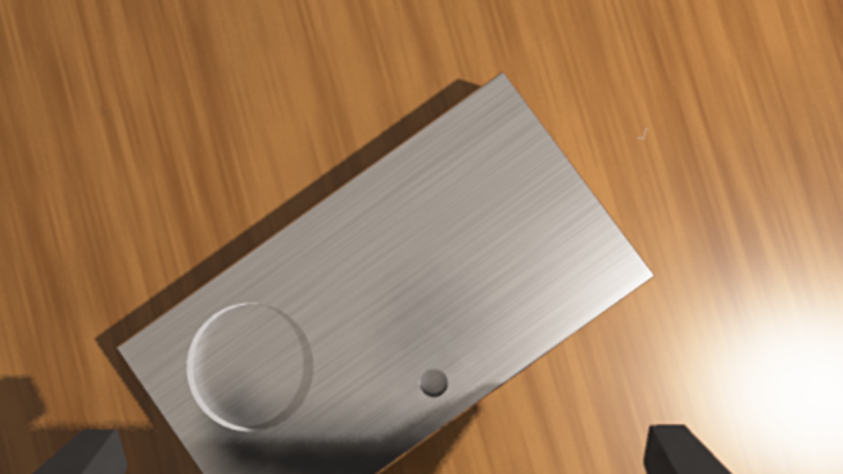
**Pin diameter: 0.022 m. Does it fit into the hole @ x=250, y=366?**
yes

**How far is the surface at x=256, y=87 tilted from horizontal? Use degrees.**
0

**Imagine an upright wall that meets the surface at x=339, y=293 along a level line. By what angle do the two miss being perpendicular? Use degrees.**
0

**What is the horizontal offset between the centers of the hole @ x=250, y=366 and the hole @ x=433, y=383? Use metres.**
0.047

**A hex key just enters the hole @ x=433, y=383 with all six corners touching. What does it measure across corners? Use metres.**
0.007

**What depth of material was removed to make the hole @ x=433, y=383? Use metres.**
0.010

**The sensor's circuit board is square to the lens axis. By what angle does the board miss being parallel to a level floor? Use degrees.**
7

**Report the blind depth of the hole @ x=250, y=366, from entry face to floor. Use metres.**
0.004

